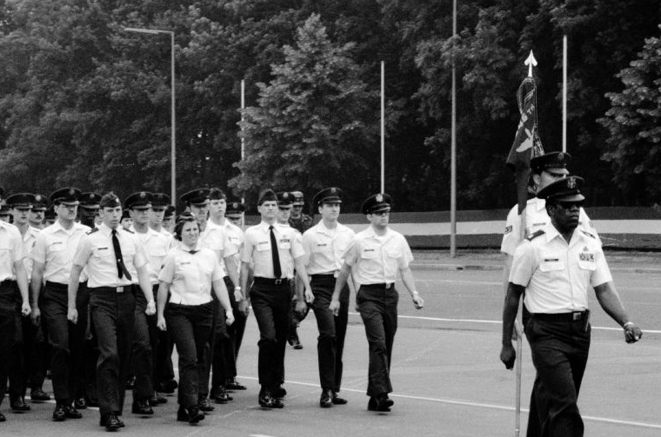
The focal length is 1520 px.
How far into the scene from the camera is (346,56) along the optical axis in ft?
194

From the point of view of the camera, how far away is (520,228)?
12959mm

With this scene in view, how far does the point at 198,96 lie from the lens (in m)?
68.4

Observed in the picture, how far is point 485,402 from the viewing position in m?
14.9

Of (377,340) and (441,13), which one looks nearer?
(377,340)

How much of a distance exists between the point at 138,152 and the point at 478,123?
2172 centimetres

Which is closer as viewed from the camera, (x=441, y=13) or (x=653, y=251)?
(x=653, y=251)

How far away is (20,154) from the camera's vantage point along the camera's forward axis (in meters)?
78.5

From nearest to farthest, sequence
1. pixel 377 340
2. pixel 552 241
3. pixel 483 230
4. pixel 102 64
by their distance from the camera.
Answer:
pixel 552 241
pixel 377 340
pixel 483 230
pixel 102 64

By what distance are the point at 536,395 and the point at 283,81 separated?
48.2 m

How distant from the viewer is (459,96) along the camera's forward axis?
56117 mm

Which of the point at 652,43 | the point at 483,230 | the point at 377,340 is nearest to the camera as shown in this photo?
the point at 377,340

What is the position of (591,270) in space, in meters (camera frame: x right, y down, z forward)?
(1.67, 0.34, 9.93)

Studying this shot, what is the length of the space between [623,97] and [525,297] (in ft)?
125

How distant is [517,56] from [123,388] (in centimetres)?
4155

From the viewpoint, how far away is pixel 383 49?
63.3 metres

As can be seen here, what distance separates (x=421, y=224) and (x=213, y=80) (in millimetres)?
14397

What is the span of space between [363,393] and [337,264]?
1482mm

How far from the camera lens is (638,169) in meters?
47.1

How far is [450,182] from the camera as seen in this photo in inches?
2327

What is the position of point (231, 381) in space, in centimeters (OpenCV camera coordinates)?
(-106, 176, 1630)

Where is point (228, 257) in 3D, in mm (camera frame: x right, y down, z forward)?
(-1091, 417, 16276)

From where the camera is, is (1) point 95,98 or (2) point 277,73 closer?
(2) point 277,73
